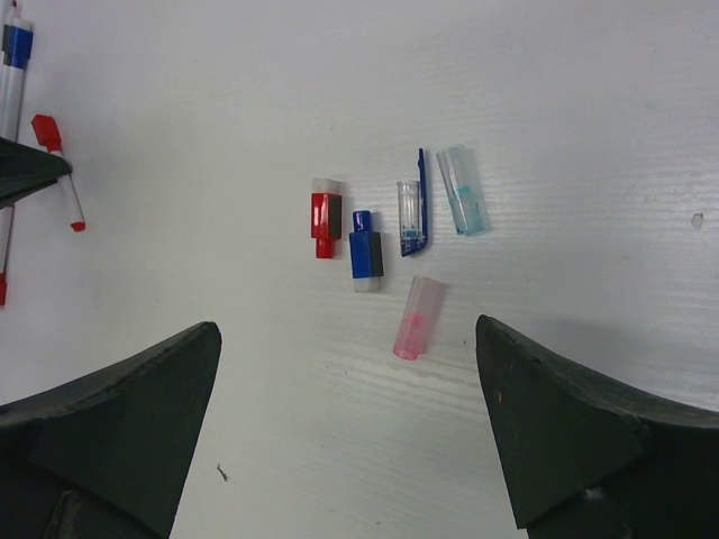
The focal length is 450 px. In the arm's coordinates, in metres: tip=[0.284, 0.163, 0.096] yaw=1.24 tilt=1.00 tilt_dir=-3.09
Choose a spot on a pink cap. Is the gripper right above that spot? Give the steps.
Pink cap: at (425, 298)
Where the gripper would land: (422, 316)
Offset right in the image ≈ 0.001 m
Offset up in the image ≈ 0.009 m
Image right, in the arm's axes = (cos(yaw), sin(yaw)) = (cos(1.24), sin(1.24)) = (0.325, 0.946)
Image up, in the arm's axes = (-sin(yaw), cos(yaw)) = (-0.946, 0.325)
Move = offset right * image right + offset up * image up = 0.001 * (0.325, 0.946) + 0.009 * (-0.946, 0.325) = (-0.008, 0.004) m
Goal = tip + move = (0.284, 0.163) + (-0.008, 0.004) = (0.276, 0.167) m
Length of the move = sqrt((-0.008)^2 + 0.004^2) = 0.009 m
Lined up (within 0.02 m)? 0.009 < 0.02, so yes
